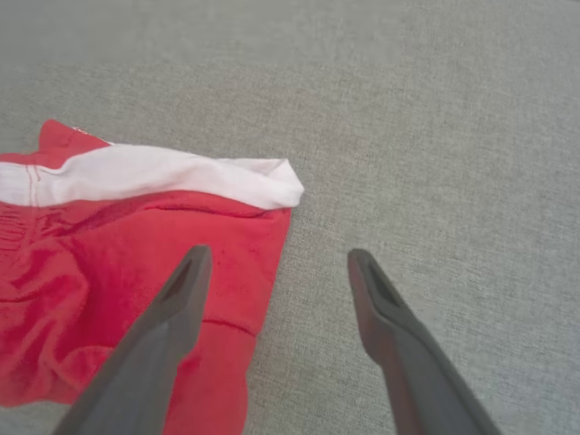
**Question:** Looking at this photo, is the surface at column 394, row 303 farther from the camera than the surface at column 145, row 110? Reply YES or NO.
**Answer:** NO

**Question:** the depth at the surface at column 376, row 209 (cm)?
**Answer:** ~19.8 cm

**Question:** Please report how much more distance separates the camera from the surface at column 42, row 147 than from the surface at column 26, row 194. I need it in cm.
**Answer:** ~2.7 cm

**Question:** Is the surface at column 199, row 22 nearer the camera than the surface at column 195, row 271, or is it the reverse?
**Answer:** The surface at column 195, row 271

